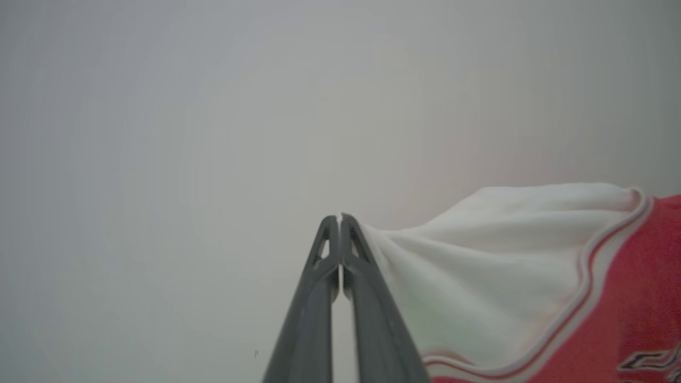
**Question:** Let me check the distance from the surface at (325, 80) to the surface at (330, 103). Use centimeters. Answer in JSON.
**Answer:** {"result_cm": 2.7}

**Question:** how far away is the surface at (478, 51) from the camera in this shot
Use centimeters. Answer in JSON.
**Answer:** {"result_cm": 27.3}

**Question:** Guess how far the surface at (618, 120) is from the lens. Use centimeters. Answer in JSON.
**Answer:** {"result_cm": 26.7}

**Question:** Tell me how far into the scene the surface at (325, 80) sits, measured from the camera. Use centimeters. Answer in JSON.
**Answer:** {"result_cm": 27.5}

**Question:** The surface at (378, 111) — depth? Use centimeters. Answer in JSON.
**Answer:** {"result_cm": 26.8}

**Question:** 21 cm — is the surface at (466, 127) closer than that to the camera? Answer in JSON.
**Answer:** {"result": false}

